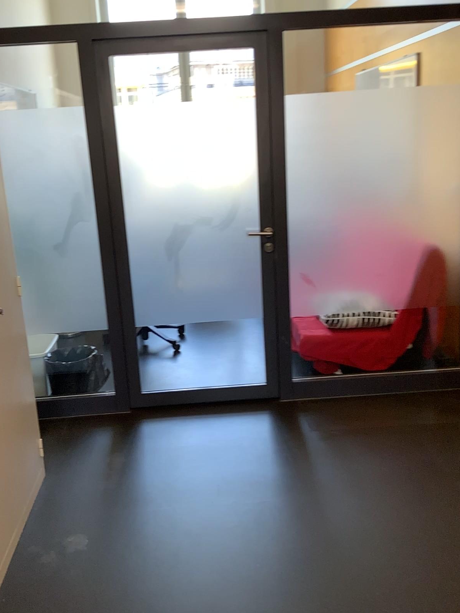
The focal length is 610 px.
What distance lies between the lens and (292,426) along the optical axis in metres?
3.38

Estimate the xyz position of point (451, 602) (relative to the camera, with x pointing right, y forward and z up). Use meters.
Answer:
(0.74, 2.10, -0.99)

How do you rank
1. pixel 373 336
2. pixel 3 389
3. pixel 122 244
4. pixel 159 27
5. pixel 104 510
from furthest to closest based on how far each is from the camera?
pixel 373 336, pixel 122 244, pixel 159 27, pixel 104 510, pixel 3 389

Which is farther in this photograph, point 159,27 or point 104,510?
point 159,27

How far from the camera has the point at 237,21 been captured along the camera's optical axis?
3134 millimetres

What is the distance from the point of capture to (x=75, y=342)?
383 cm

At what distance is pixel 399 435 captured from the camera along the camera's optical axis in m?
3.21

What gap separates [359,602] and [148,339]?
6.27 feet

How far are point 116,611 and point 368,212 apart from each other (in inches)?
93.2

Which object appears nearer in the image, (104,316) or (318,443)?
(318,443)

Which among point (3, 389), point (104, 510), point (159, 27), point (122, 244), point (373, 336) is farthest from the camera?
point (373, 336)

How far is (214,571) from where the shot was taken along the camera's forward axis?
2.29 metres

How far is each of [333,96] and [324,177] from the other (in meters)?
0.43

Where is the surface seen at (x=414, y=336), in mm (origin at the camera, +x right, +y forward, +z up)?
(1118, 3774, -184)

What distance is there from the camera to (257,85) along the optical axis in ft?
10.5

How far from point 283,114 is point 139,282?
4.02 feet

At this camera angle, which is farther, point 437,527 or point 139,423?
point 139,423

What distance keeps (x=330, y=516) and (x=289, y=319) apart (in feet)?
4.29

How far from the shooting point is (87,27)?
3069 mm

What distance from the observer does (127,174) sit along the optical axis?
3334 mm

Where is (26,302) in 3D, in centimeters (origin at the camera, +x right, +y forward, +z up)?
(-114, 341, 2)

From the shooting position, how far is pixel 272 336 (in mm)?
3608

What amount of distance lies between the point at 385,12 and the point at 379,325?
5.66 feet
